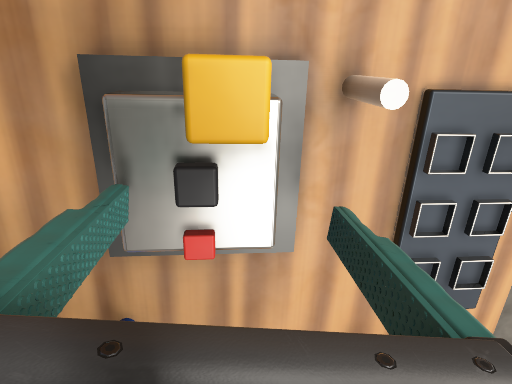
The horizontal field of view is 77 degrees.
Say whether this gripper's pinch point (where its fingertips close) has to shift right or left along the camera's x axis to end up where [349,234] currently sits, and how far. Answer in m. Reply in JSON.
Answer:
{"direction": "right", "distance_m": 0.067}

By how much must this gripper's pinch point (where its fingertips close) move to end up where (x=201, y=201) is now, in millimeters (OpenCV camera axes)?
(-21, -8, 3)

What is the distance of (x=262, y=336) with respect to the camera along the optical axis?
0.074 m

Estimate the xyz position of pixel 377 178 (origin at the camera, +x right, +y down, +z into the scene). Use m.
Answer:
(0.108, -0.012, 0.288)

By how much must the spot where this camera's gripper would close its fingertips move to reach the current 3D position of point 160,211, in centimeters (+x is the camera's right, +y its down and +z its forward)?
(-5.2, 0.0, 1.8)

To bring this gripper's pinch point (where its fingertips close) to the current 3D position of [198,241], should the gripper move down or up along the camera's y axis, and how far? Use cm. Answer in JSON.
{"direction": "down", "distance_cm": 2.1}

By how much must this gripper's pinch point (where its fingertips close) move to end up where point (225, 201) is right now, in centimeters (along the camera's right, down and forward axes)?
(-0.7, -0.7, 1.9)

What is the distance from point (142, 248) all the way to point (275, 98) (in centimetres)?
14.1

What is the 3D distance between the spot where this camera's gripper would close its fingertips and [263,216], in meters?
0.033

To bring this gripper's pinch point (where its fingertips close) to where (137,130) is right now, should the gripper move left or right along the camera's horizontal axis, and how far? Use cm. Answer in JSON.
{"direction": "left", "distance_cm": 6.0}

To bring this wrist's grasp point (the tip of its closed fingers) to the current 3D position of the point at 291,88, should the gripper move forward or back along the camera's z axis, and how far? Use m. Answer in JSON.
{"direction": "forward", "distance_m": 0.026}

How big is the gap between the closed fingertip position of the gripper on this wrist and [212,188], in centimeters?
2.1

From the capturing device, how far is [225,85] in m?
0.130

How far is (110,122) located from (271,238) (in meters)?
0.134

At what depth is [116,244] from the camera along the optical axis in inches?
10.50

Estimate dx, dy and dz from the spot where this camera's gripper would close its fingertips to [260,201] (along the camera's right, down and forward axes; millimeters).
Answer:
(18, -7, 22)

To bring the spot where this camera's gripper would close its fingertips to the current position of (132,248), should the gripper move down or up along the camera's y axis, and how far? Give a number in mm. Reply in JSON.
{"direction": "down", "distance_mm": 27}

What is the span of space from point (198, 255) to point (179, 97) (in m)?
0.107

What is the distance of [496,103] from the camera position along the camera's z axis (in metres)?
0.260

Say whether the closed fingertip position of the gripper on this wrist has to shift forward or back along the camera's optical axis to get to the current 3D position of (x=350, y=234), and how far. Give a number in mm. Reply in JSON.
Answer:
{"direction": "back", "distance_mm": 27}
